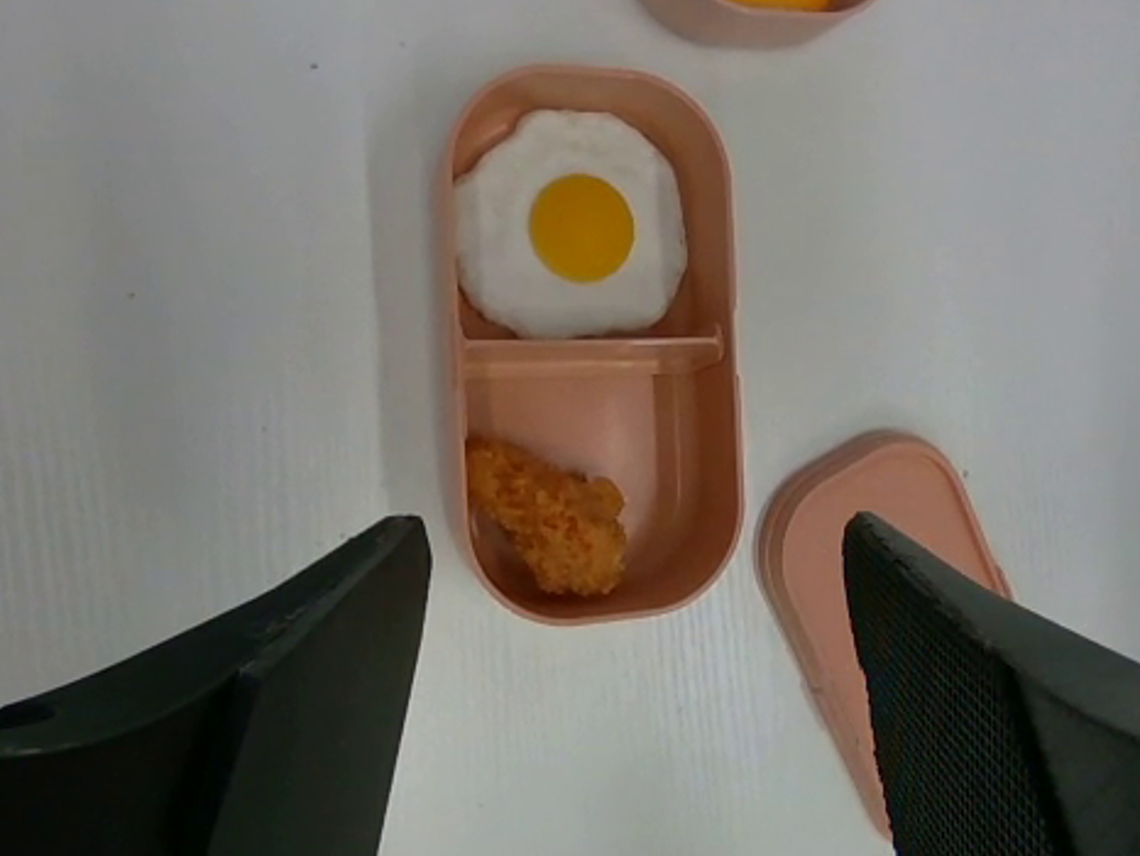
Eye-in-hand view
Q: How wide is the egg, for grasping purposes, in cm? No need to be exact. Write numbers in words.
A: nine centimetres
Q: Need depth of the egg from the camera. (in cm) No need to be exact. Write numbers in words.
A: thirty-five centimetres
